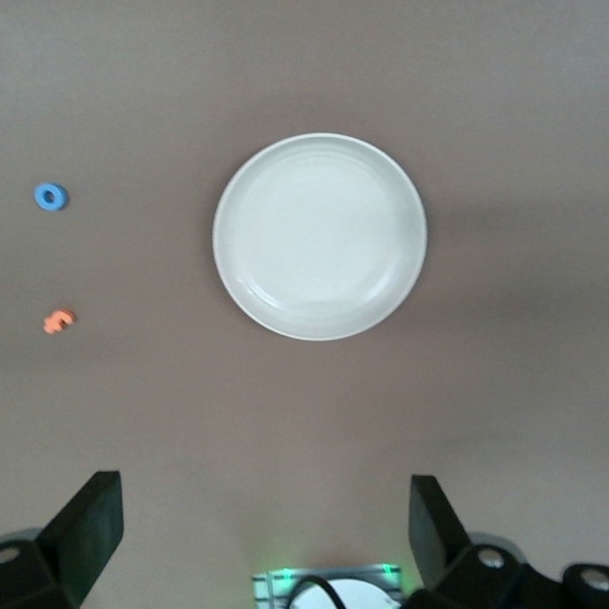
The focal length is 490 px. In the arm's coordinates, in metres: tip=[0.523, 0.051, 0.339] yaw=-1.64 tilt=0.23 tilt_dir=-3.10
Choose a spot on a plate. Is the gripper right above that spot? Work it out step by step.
Plate: at (320, 227)
Going straight down, the gripper lands at: (279, 251)
Offset right in the image ≈ 0.040 m
Offset up in the image ≈ 0.023 m
Image right, in the arm's axes = (cos(yaw), sin(yaw)) = (cos(-1.64), sin(-1.64)) = (-0.069, -0.998)
Image up, in the arm's axes = (-sin(yaw), cos(yaw)) = (0.998, -0.069)
Move = offset right · image right + offset up · image up = 0.040 · (-0.069, -0.998) + 0.023 · (0.998, -0.069) = (0.020, -0.042) m
Goal = tip + move = (0.523, 0.051) + (0.020, -0.042) = (0.543, 0.009) m
Length of the move = √(0.020² + (-0.042)²) = 0.047 m
Lined up (within 0.02 m)? 0.047 ≥ 0.02, so no
